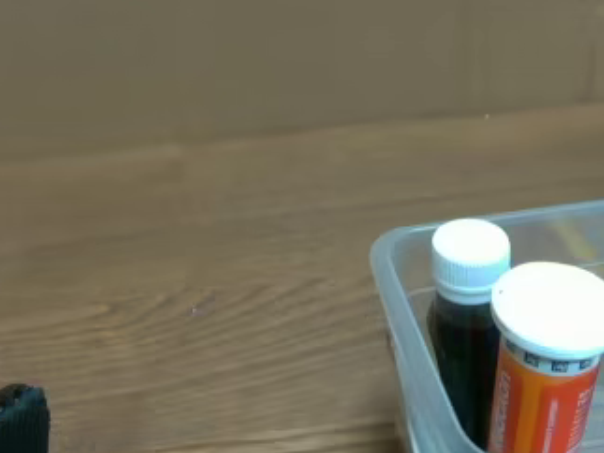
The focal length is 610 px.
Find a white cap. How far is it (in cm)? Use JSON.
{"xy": [470, 244], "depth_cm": 22.9}
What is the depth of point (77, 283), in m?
0.410
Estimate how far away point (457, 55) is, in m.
0.613
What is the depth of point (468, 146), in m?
0.573
